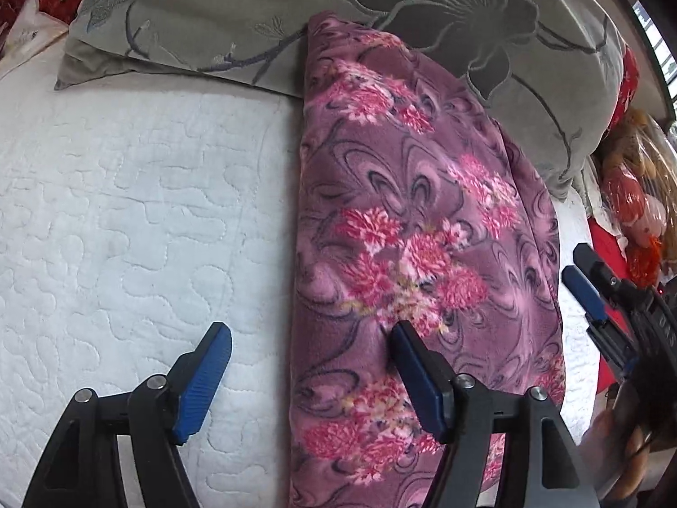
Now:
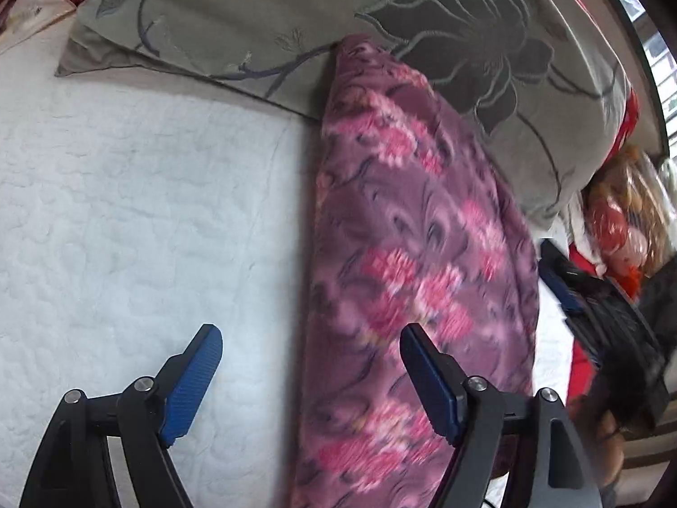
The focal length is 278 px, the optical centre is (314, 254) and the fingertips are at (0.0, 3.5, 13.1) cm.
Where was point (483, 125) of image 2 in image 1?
[478, 89]
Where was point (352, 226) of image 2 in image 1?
[324, 188]
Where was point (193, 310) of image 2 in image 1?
[185, 290]
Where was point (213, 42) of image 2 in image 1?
[197, 38]
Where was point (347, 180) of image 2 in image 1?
[318, 146]
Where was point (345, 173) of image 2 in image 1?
[317, 140]
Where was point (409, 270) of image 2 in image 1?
[391, 229]
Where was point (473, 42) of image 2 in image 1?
[453, 7]
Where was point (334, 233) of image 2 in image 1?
[310, 198]
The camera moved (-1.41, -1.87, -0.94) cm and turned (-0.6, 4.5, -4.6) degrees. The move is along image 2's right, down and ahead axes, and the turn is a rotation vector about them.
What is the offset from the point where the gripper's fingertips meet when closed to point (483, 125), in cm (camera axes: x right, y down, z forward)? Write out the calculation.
Same point in image 1: (478, 89)
Lens distortion: too large to triangulate
Depth by eye: about 22.4 cm
Right of the camera: about 17.4 cm
Down from the camera: about -13.3 cm
From the fingertips = (right, down, depth) - fingertips = (17.4, -13.3, 22.4) - (0.0, 3.5, 13.1) = (17.4, -16.8, 9.3) cm
Between the fingers? no
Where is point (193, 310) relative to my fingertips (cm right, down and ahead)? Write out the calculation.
Same point in image 1: (185, 290)
Lens distortion: small
Without the rotation = (185, 290) rotated by (0.6, -4.5, 4.6) degrees = (155, 277)
Disparity in x = 155 - 193 = -38 px
Pixels from centre = 155 - 314 = -159 px
Depth = (focal length * move right - pixels from centre * move ahead) / disparity = (278 * (-1.41) - (-159) * (-0.94)) / (-38) = (-391.98 - 149.46) / (-38) = -541.44 / (-38) = 14.2 cm
Right of the camera: about -6.7 cm
Down from the camera: about 3.1 cm
From the fingertips = (right, down, depth) - fingertips = (-6.7, 3.1, 14.2) - (0.0, 3.5, 13.1) = (-6.7, -0.4, 1.1) cm
Between the fingers? no
